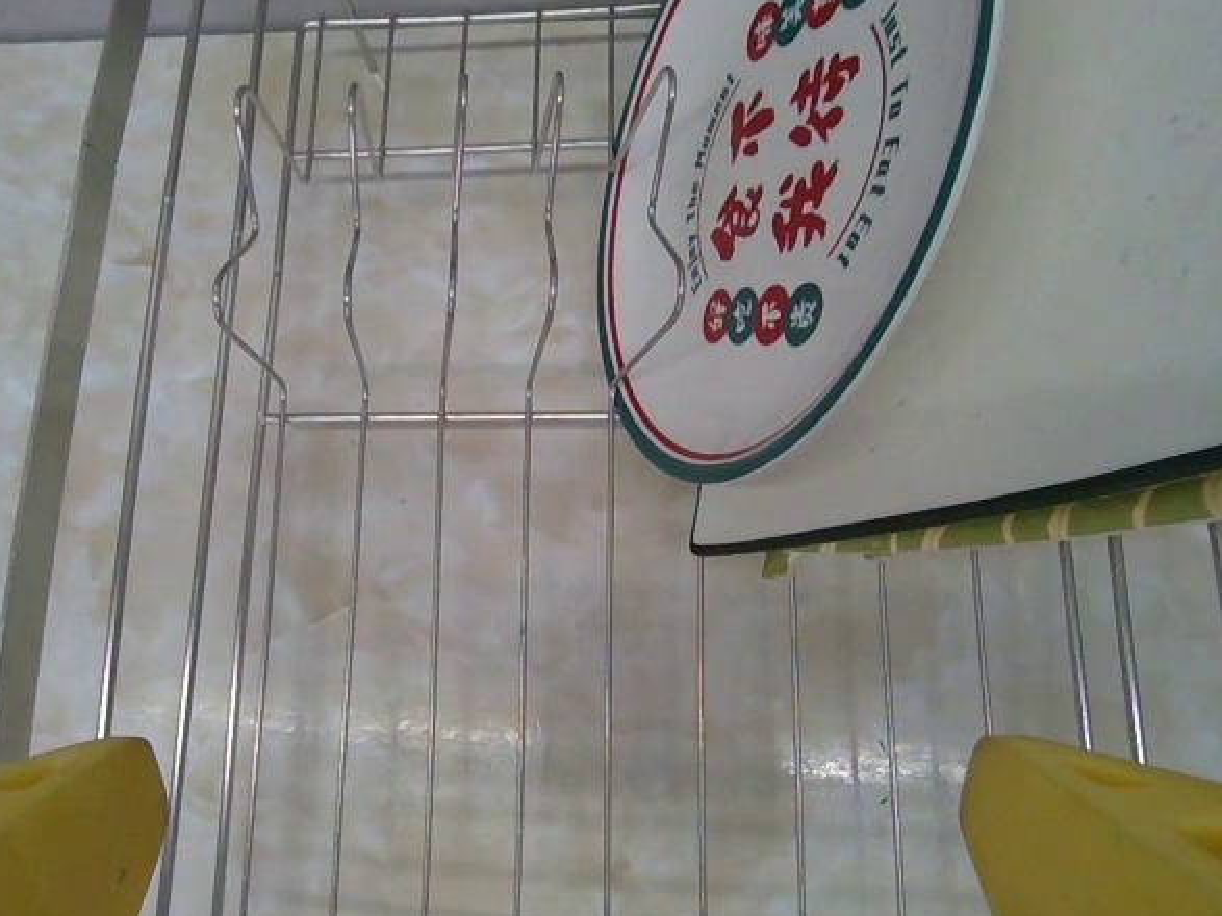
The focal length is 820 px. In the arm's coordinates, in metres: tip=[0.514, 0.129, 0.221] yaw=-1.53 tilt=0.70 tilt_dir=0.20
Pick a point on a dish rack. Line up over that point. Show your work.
Dish rack: pixel (698, 908)
Spot straight below the gripper: (635, 706)
Offset right in the image ~ 0.020 m
Offset up in the image ~ -0.067 m
Image right, in the arm's axes = (cos(yaw), sin(yaw)) = (cos(-1.53), sin(-1.53)) = (0.041, -0.999)
Image up, in the arm's axes = (-sin(yaw), cos(yaw)) = (0.999, 0.041)
Move = offset right * image right + offset up * image up = 0.020 * (0.041, -0.999) + (-0.067) * (0.999, 0.041) = (-0.066, -0.023) m
Target = tip + move = (0.514, 0.129) + (-0.066, -0.023) = (0.448, 0.106) m
Distance to move = sqrt((-0.066)**2 + (-0.023)**2) = 0.070 m
Lined up already (within 0.02 m)? 0.070 >= 0.02, so no
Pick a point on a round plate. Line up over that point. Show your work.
Round plate: pixel (833, 75)
Spot straight below the gripper: (635, 706)
Offset right in the image ~ 0.060 m
Offset up in the image ~ 0.161 m
Image right, in the arm's axes = (cos(yaw), sin(yaw)) = (cos(-1.53), sin(-1.53)) = (0.041, -0.999)
Image up, in the arm's axes = (-sin(yaw), cos(yaw)) = (0.999, 0.041)
Move = offset right * image right + offset up * image up = 0.060 * (0.041, -0.999) + 0.161 * (0.999, 0.041) = (0.163, -0.053) m
Target = tip + move = (0.514, 0.129) + (0.163, -0.053) = (0.677, 0.076) m
Distance to move = sqrt(0.163**2 + (-0.053)**2) = 0.171 m
Lined up already (within 0.02 m)? 0.171 >= 0.02, so no
